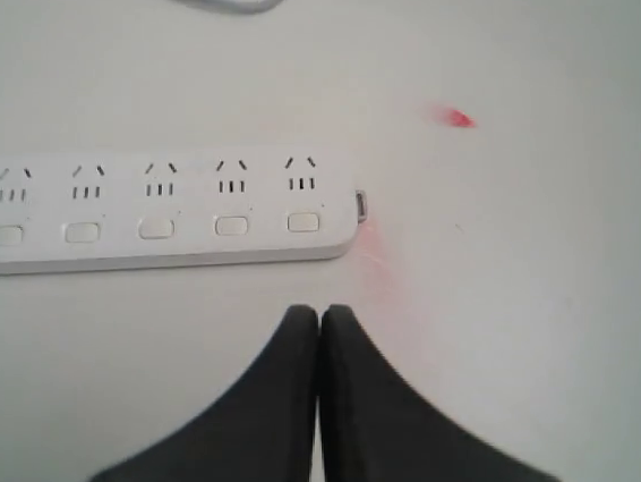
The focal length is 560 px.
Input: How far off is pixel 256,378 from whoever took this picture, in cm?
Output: 8.5 centimeters.
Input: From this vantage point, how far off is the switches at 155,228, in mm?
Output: 322 millimeters.
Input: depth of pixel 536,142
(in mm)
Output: 375 millimeters.
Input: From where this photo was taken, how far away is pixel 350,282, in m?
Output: 0.333 meters.
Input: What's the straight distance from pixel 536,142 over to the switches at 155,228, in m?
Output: 0.252 meters.
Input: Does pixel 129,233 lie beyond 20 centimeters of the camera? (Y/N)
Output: Y.
